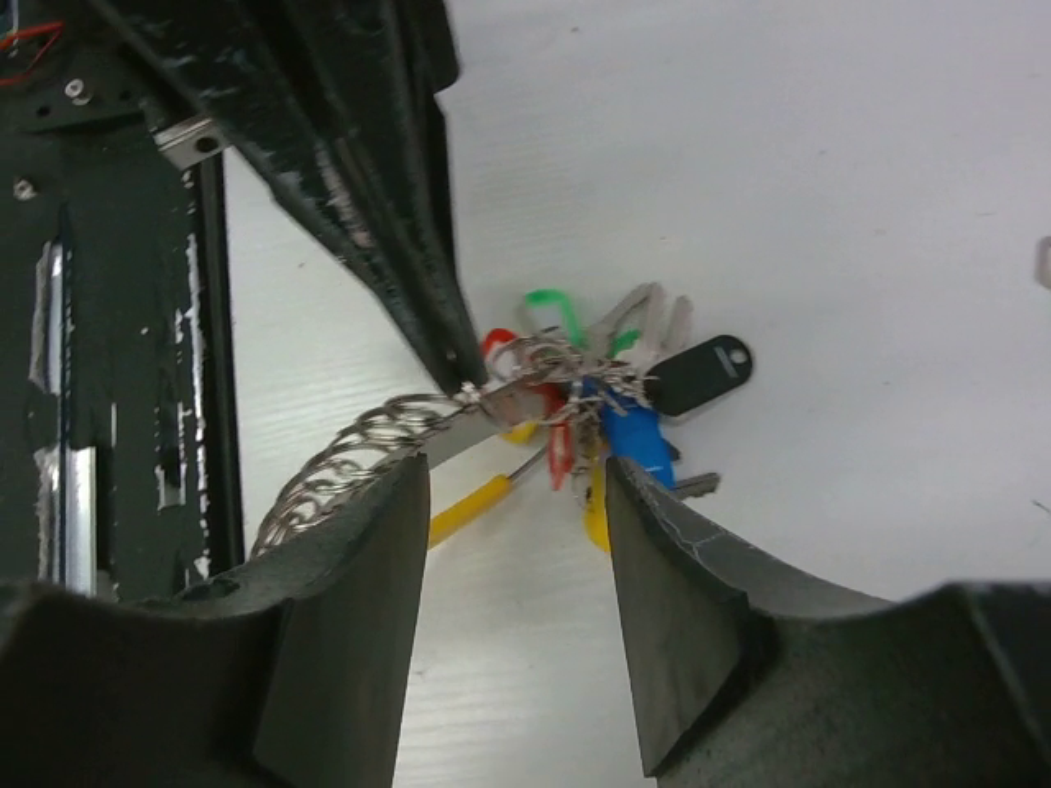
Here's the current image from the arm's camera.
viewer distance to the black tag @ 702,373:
250 mm
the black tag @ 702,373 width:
21 mm
